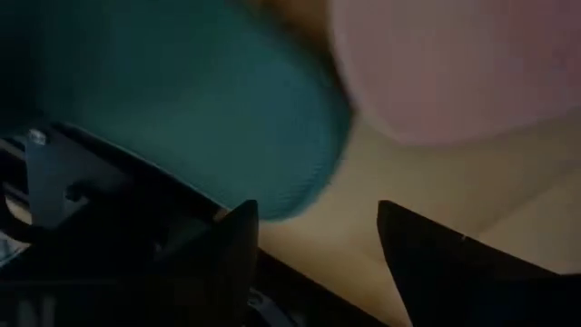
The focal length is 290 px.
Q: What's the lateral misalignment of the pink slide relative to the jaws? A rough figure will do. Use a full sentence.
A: The lateral offset of the pink slide from the gripper fingertips is 59 mm right.
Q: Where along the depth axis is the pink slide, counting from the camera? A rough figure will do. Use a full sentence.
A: Measured from the camera, the pink slide is 120 mm away.
